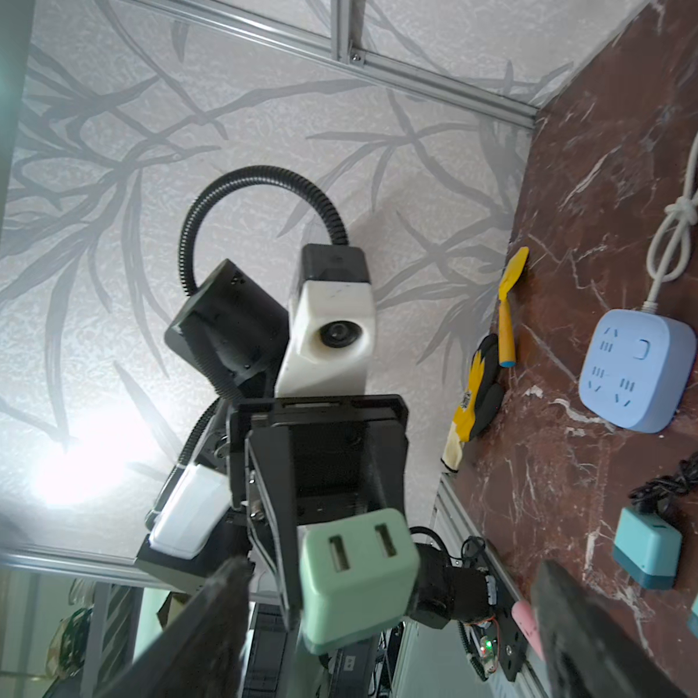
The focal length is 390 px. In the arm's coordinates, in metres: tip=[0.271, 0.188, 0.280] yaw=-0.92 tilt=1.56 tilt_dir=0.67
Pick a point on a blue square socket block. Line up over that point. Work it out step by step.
Blue square socket block: at (633, 368)
Where the gripper would land: right of the picture
Offset right in the picture ≈ -0.025 m
Offset up in the picture ≈ 0.240 m
Picture right, in the arm's axes = (cos(yaw), sin(yaw)) = (cos(-0.92), sin(-0.92)) = (0.606, -0.796)
Picture up, in the arm's axes = (-sin(yaw), cos(yaw)) = (0.796, 0.606)
Move = offset right × picture right + offset up × picture up = -0.025 × (0.606, -0.796) + 0.240 × (0.796, 0.606) = (0.176, 0.165) m
New position = tip + move = (0.271, 0.188) + (0.176, 0.165) = (0.447, 0.353) m
Length of the move = √(0.176² + 0.165²) = 0.241 m
Lined up before moving (within 0.02 m)? 0.241 ≥ 0.02, so no
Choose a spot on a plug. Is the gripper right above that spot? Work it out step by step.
Plug: at (355, 580)
Where the gripper would land: right of the picture
Offset right in the picture ≈ -0.038 m
Offset up in the picture ≈ 0.024 m
Picture right, in the arm's axes = (cos(yaw), sin(yaw)) = (cos(-0.92), sin(-0.92)) = (0.606, -0.796)
Picture up, in the arm's axes = (-sin(yaw), cos(yaw)) = (0.796, 0.606)
Move = offset right × picture right + offset up × picture up = -0.038 × (0.606, -0.796) + 0.024 × (0.796, 0.606) = (-0.004, 0.045) m
New position = tip + move = (0.271, 0.188) + (-0.004, 0.045) = (0.267, 0.233) m
Length of the move = √((-0.004)² + 0.045²) = 0.045 m
Lined up (within 0.02 m)? 0.045 ≥ 0.02, so no
